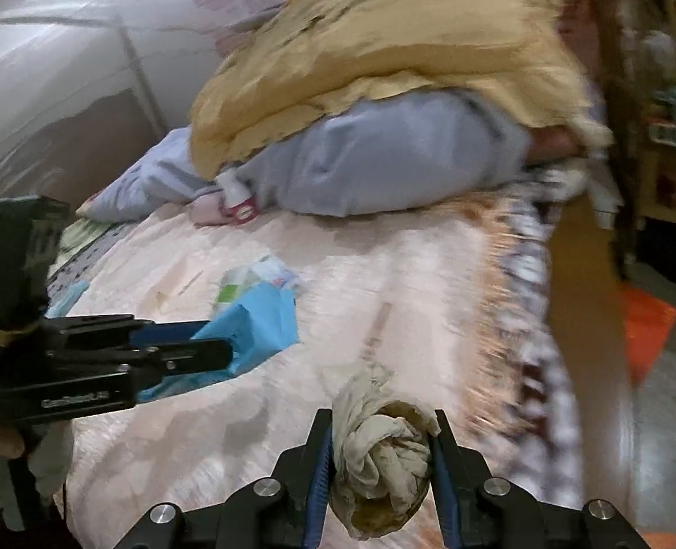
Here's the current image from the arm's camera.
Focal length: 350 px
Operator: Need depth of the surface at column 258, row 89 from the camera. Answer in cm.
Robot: 47 cm
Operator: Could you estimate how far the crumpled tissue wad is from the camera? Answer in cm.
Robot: 8 cm
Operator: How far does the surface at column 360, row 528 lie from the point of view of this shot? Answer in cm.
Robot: 8 cm
